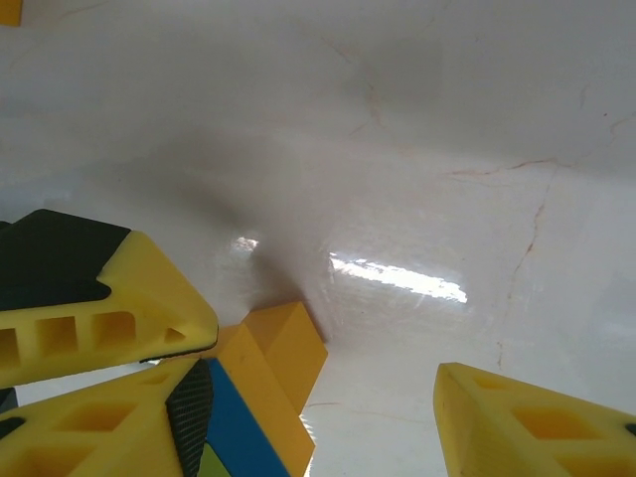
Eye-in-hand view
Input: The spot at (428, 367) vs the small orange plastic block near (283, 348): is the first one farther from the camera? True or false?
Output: true
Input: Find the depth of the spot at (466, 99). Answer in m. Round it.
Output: roughly 0.14 m
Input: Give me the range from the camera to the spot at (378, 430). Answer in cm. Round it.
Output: roughly 21 cm
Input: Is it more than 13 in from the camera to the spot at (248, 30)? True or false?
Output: false
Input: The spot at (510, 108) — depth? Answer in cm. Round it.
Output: roughly 14 cm
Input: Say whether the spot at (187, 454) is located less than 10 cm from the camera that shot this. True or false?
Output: true
